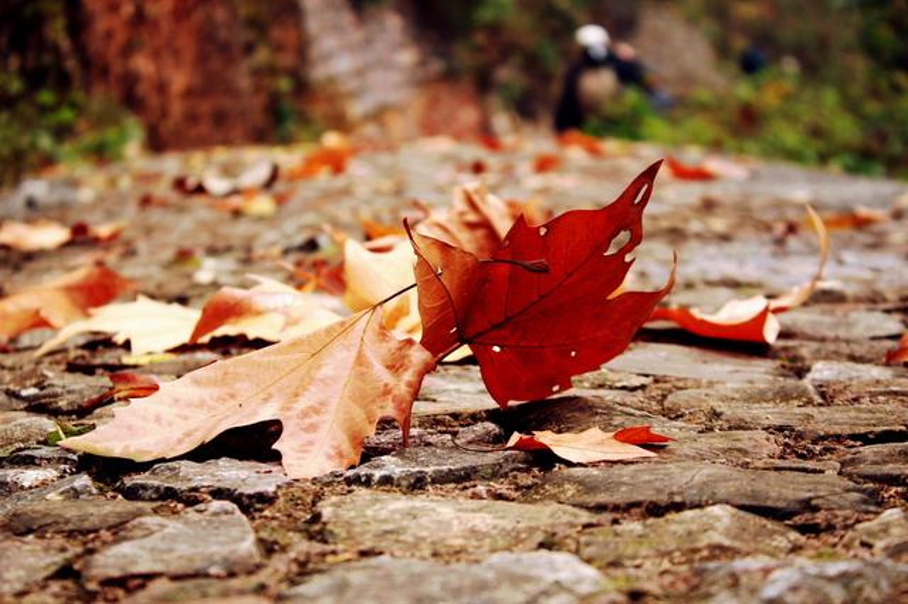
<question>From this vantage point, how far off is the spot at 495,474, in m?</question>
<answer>~0.569m</answer>
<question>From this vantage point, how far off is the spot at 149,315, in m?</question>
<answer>~0.781m</answer>
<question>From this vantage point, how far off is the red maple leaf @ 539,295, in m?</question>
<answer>~0.587m</answer>
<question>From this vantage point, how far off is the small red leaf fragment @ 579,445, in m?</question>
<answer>~0.578m</answer>
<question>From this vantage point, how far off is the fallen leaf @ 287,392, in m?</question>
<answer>~0.572m</answer>
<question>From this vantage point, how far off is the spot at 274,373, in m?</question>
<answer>~0.580m</answer>
